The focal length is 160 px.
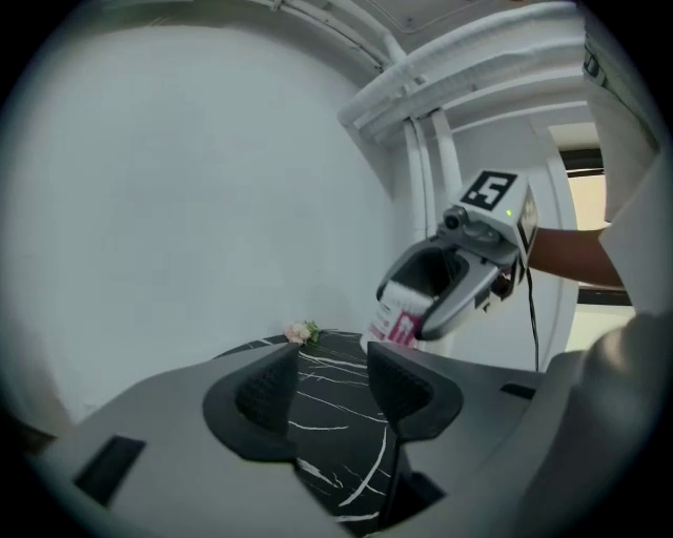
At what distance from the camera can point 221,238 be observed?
53.0 cm

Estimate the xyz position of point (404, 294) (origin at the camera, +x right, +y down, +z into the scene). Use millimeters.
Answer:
(62, 25, 137)

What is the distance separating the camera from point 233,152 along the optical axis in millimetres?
523

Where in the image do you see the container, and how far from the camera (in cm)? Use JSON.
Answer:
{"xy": [399, 321], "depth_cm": 13.8}

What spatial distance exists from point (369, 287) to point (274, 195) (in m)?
0.783

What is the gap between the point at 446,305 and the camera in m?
0.115

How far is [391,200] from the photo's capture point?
1204 mm

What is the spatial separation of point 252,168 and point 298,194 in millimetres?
238

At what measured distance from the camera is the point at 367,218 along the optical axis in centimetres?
102.2

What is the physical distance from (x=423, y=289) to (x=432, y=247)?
5.7cm

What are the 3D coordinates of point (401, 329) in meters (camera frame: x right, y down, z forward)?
(0.060, 0.057, 0.135)

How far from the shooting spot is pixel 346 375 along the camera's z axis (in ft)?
1.505

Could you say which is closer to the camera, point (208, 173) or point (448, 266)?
point (448, 266)

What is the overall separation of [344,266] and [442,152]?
2.834 ft

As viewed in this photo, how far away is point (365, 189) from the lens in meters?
1.007

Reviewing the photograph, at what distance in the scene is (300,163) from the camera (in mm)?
714

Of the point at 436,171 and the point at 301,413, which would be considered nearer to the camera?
the point at 301,413

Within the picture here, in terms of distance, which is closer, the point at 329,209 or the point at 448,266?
the point at 448,266
